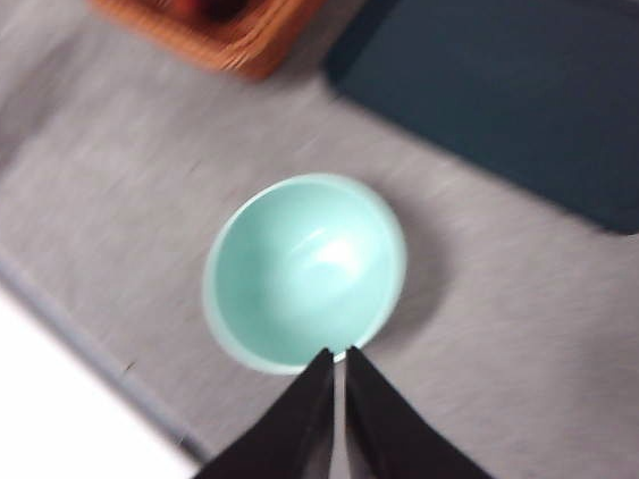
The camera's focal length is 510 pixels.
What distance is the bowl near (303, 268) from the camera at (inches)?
From the viewpoint of this photo, the bowl near (303, 268) is 13.6 inches away.
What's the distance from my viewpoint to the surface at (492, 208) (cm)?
The surface at (492, 208) has a depth from the camera of 34.0 centimetres.
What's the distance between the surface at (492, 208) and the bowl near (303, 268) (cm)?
The real-world distance between the surface at (492, 208) and the bowl near (303, 268) is approximately 13.3 centimetres.
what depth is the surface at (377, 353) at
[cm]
The surface at (377, 353) sits 33.0 centimetres from the camera.
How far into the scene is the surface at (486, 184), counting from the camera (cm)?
From where the picture was taken, the surface at (486, 184) is about 34.6 centimetres away.
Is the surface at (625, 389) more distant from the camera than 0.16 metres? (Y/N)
Y
